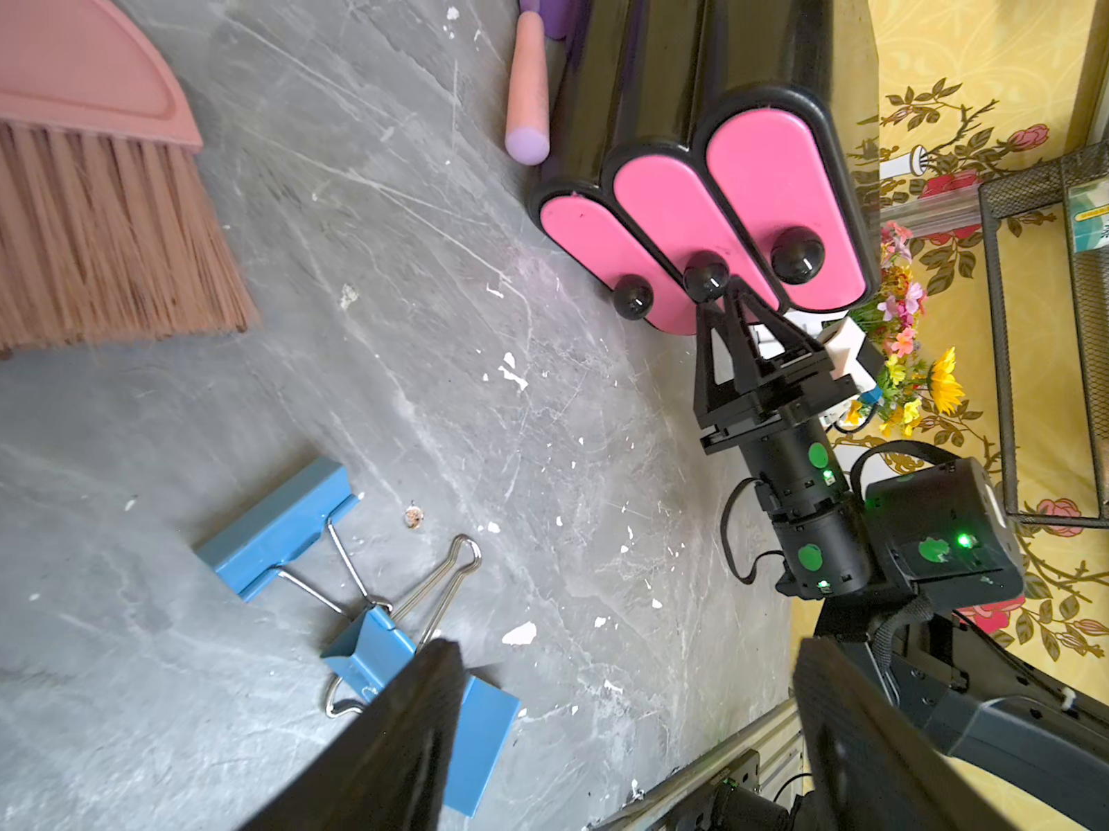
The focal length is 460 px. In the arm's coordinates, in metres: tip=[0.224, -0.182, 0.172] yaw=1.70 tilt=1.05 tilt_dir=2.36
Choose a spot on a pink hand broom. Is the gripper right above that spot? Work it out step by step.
Pink hand broom: at (89, 240)
Going straight down, the gripper lands at: (302, 560)
Offset right in the image ≈ -0.066 m
Offset up in the image ≈ 0.102 m
Image right, in the arm's axes = (cos(yaw), sin(yaw)) = (cos(1.70), sin(1.70)) = (-0.129, 0.992)
Image up, in the arm's axes = (-sin(yaw), cos(yaw)) = (-0.992, -0.129)
Move = offset right × image right + offset up × image up = -0.066 × (-0.129, 0.992) + 0.102 × (-0.992, -0.129) = (-0.093, -0.079) m
New position = tip + move = (0.224, -0.182) + (-0.093, -0.079) = (0.131, -0.261) m
Length of the move = √((-0.093)² + (-0.079)²) = 0.122 m
Lined up (within 0.02 m)? 0.122 ≥ 0.02, so no
